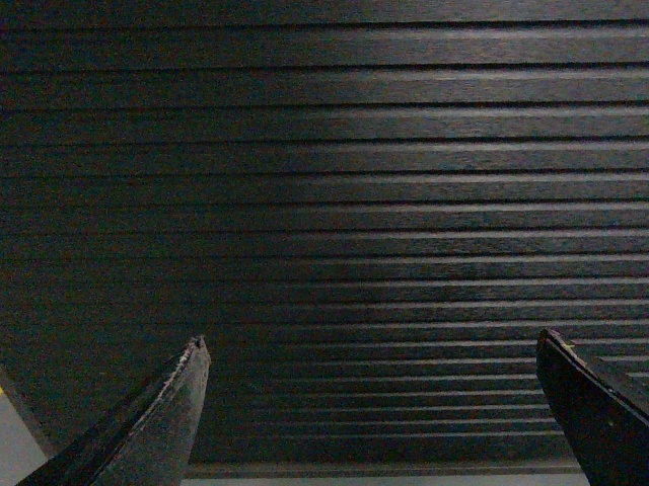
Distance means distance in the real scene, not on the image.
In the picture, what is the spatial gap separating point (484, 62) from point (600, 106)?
0.265ft

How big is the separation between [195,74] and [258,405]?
0.974 ft

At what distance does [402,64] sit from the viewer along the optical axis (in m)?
0.235

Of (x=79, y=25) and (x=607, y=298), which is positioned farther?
(x=607, y=298)

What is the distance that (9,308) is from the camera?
1.073 ft

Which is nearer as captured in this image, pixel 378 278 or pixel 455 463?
pixel 378 278

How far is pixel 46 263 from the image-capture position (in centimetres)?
30.6

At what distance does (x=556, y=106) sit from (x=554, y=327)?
0.611 feet

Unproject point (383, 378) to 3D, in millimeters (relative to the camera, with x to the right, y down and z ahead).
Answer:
(45, 118, 375)

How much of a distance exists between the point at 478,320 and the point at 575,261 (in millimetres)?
87

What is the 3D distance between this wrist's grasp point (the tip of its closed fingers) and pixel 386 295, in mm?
227

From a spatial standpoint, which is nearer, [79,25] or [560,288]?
[79,25]

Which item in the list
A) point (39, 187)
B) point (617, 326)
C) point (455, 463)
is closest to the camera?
point (39, 187)

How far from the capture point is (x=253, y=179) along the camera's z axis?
271 mm

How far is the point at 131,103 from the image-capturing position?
0.802 ft

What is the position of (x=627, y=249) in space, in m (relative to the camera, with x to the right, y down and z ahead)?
(0.220, -0.001, 0.304)

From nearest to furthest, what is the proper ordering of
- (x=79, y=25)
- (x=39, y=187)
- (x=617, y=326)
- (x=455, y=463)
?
(x=79, y=25) → (x=39, y=187) → (x=617, y=326) → (x=455, y=463)

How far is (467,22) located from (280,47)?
0.107 metres

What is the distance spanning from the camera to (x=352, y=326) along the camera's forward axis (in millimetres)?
341

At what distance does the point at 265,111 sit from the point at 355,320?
179 mm

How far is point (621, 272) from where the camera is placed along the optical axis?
0.314 metres

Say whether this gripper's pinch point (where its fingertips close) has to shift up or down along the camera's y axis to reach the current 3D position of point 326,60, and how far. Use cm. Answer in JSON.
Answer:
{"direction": "up", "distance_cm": 13.2}

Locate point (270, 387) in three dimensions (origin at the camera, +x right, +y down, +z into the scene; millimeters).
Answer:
(-60, 128, 378)

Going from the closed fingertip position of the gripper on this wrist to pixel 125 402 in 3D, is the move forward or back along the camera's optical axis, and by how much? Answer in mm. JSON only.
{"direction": "back", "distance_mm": 20}

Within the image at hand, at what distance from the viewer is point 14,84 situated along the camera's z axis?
0.789 feet

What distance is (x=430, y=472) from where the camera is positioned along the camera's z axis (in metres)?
0.442

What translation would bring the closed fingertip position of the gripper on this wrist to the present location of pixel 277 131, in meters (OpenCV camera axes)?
(-0.044, -0.097, 0.153)
